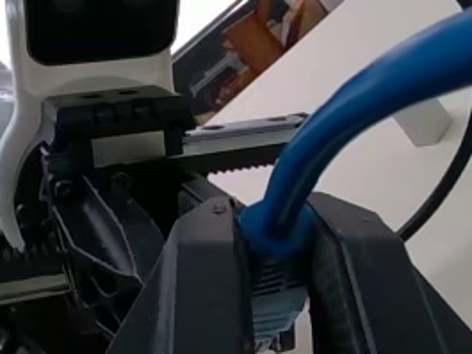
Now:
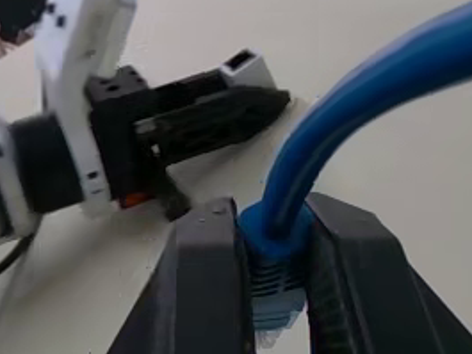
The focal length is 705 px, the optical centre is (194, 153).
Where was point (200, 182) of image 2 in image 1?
hidden
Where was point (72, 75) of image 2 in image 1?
moved
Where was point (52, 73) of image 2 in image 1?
moved
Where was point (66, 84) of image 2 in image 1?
moved
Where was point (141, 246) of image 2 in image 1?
out of view
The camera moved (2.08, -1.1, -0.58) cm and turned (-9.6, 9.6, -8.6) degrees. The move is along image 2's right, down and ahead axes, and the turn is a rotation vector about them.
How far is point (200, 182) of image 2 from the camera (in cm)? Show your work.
Same point in image 1: hidden, so can't triangulate
Depth by eye ≈ 35.8 cm
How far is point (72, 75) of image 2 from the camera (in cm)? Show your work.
Same point in image 1: it moved, so can't triangulate
Depth by eye ≈ 30.9 cm
